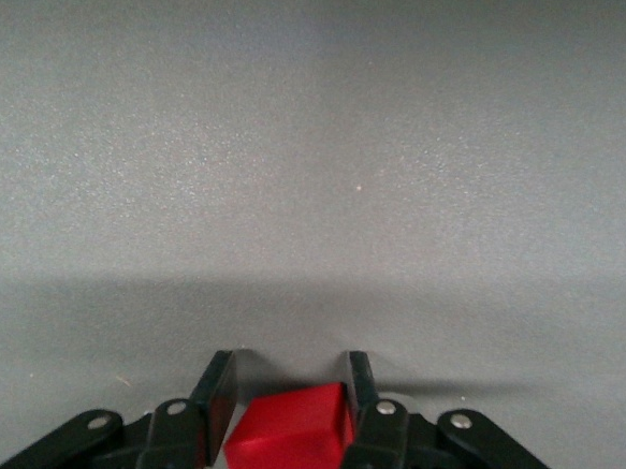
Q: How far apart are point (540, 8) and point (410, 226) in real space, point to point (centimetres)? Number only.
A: 9.6
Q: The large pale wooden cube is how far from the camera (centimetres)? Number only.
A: can't see any large pale wooden cube
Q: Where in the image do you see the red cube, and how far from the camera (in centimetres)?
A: (289, 444), 12.2 centimeters
